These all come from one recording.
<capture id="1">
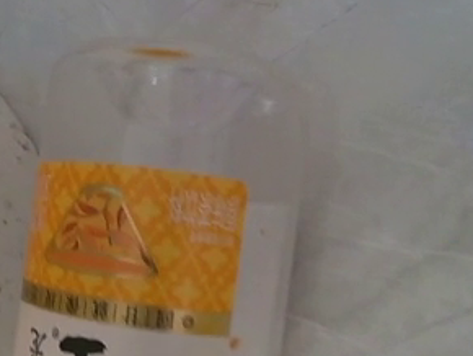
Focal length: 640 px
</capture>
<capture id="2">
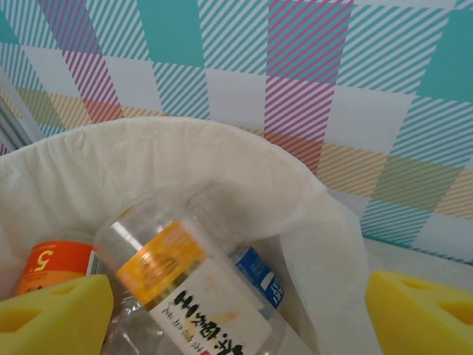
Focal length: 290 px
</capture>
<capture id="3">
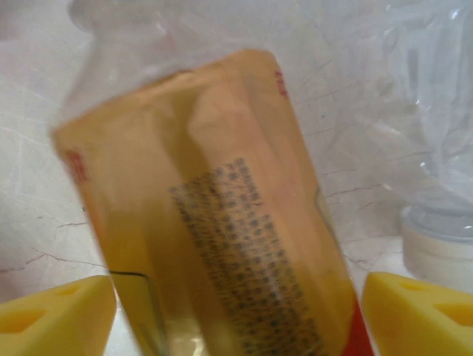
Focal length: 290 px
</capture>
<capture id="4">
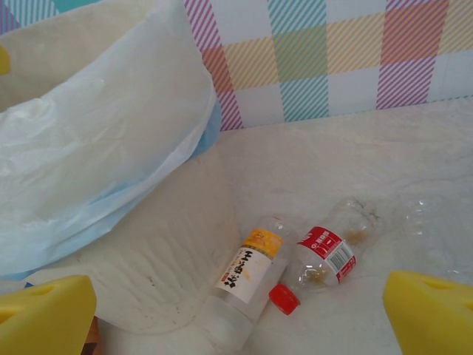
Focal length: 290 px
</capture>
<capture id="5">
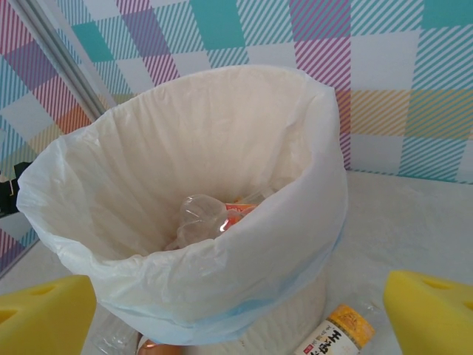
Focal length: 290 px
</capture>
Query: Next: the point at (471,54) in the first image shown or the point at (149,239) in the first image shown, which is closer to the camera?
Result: The point at (149,239) in the first image shown
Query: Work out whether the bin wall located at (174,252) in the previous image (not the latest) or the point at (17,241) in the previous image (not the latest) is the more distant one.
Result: The bin wall located at (174,252) in the previous image (not the latest)
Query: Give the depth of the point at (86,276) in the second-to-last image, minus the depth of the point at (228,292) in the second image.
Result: -3.1 inches
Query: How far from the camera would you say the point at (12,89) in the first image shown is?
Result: 8.1 inches
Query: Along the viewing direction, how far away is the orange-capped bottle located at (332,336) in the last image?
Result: 12.7 inches
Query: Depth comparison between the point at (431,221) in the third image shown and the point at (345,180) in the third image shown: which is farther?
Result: The point at (345,180) in the third image shown
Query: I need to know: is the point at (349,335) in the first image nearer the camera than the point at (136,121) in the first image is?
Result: No
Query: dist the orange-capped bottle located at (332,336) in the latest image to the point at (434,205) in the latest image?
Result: 11.7 inches
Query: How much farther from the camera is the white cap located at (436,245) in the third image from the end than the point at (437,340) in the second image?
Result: 1.3 inches
